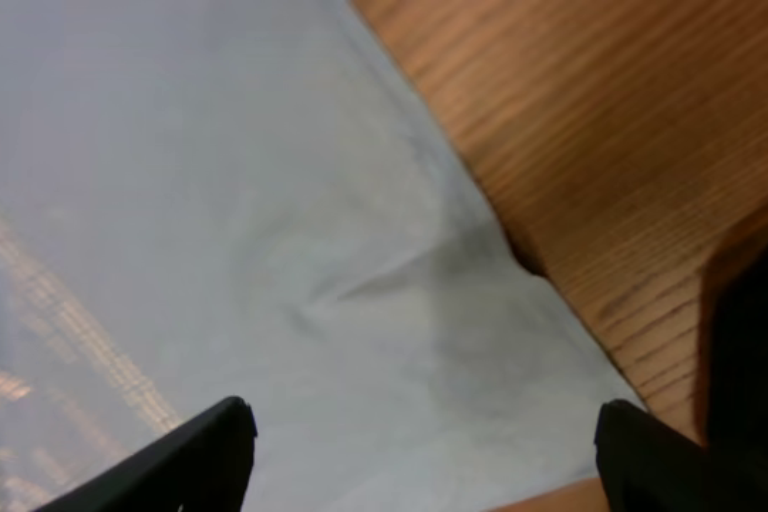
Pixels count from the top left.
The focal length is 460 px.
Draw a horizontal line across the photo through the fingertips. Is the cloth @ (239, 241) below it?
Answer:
no
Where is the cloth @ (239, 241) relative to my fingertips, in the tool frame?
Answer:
left by 9.9 cm, down by 2.4 cm, forward by 15.2 cm
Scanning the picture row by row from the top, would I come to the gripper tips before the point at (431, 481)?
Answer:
yes
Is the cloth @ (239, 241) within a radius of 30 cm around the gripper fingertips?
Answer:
yes
